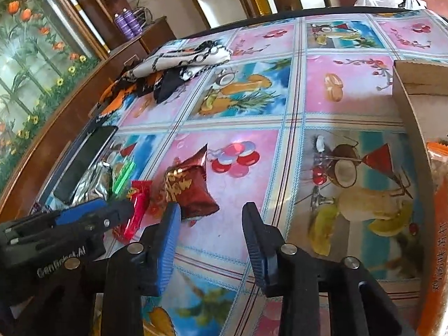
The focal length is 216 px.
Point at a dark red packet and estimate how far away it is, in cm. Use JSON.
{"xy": [190, 186], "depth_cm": 16.4}
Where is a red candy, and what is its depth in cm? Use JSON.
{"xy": [138, 207], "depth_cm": 20.1}
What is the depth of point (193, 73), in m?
0.340
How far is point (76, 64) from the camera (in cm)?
104.4
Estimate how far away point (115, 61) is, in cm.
121.0
